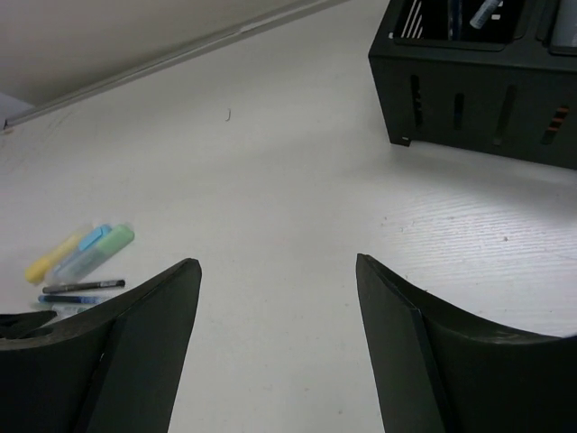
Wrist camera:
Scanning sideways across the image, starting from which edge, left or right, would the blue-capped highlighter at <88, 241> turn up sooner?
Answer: Left.
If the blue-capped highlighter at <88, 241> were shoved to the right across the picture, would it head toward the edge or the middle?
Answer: The middle.
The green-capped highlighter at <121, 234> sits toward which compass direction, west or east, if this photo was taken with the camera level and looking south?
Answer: East.
